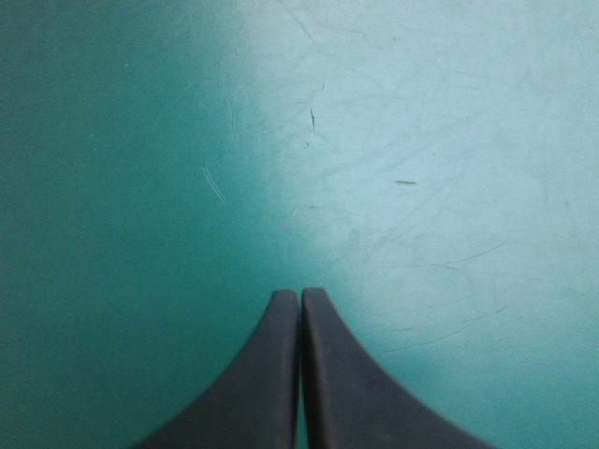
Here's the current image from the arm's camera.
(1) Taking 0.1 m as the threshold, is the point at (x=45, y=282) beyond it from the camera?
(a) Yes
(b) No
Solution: (a)
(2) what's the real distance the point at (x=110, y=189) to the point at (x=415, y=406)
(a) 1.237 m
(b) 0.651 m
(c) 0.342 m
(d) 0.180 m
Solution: (d)
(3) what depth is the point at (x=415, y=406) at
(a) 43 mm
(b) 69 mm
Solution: (b)
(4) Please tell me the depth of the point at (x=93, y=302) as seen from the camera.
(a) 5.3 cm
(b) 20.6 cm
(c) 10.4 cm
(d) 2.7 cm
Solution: (b)
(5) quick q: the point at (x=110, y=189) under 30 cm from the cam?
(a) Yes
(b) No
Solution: (a)
